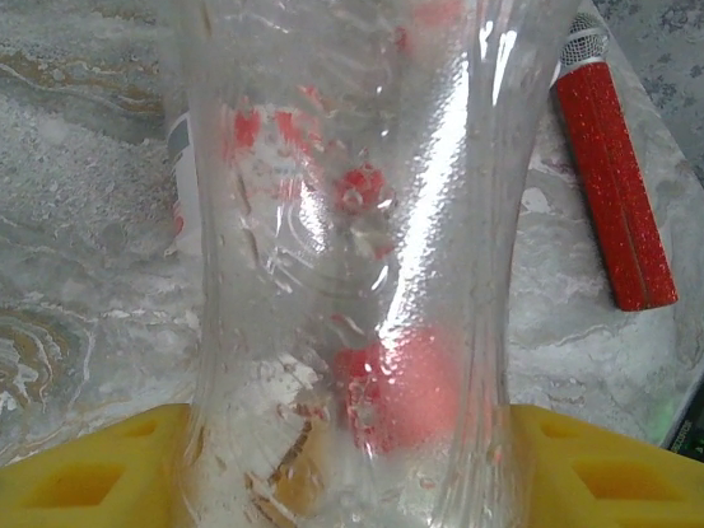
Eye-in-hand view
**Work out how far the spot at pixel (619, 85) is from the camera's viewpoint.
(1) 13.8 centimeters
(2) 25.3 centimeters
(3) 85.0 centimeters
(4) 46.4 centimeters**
(4)

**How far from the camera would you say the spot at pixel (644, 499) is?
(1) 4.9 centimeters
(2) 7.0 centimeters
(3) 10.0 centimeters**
(2)

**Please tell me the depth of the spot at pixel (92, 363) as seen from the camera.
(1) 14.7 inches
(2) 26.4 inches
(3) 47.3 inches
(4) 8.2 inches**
(4)

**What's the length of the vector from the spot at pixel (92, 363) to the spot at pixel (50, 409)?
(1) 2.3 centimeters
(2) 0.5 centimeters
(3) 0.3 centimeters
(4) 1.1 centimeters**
(1)

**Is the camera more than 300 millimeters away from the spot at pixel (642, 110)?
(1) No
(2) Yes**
(2)

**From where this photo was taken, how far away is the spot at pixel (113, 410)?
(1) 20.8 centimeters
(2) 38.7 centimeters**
(1)

